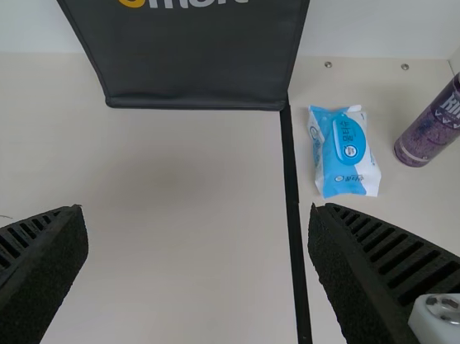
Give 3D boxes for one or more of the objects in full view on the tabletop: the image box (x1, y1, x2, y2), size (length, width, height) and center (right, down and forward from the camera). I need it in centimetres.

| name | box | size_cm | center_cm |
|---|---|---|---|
| blue wet wipes pack | [308, 106, 381, 199] | [13.7, 8.5, 5.8] | [16.0, -3.2, 48.1] |

